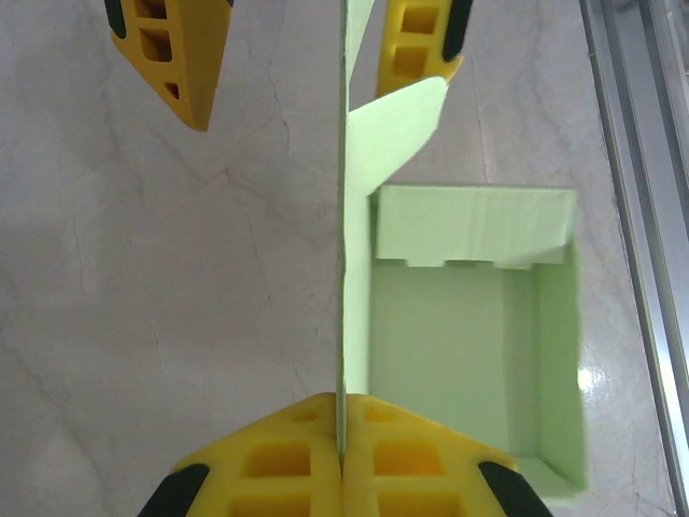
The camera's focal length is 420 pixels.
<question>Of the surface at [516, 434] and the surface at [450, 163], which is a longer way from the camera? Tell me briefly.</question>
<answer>the surface at [450, 163]</answer>
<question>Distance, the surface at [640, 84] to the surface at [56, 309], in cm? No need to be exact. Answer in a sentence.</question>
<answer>It comes to 45 cm.</answer>
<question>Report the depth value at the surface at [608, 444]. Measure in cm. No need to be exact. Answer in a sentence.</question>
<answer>It's roughly 28 cm from the lens.</answer>
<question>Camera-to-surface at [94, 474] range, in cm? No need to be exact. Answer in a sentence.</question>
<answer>Its depth is about 27 cm.</answer>
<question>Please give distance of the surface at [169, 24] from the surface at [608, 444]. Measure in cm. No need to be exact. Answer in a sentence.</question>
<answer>I'd say 34 cm.</answer>
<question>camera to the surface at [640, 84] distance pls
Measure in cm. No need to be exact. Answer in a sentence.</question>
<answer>I'd estimate 32 cm.</answer>
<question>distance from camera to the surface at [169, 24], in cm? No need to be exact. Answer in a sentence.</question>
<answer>Its depth is about 14 cm.</answer>
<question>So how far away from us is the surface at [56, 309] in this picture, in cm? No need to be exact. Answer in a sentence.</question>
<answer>That's 28 cm.</answer>
